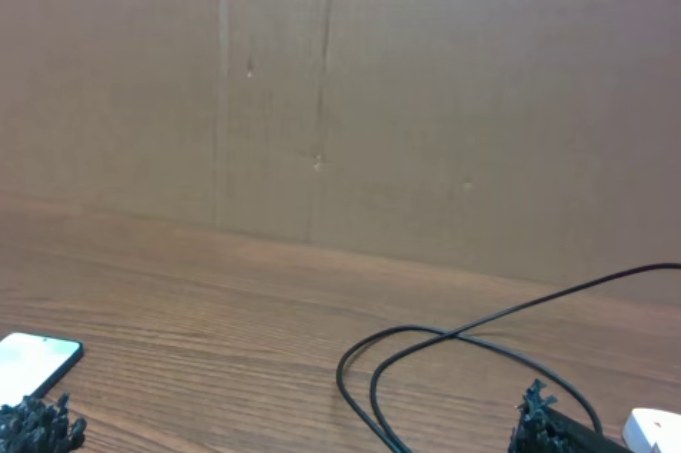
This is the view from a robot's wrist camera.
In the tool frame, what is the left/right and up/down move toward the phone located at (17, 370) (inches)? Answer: left by 8.8 in and down by 6.7 in
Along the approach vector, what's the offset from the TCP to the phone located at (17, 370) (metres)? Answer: approximately 0.228 m
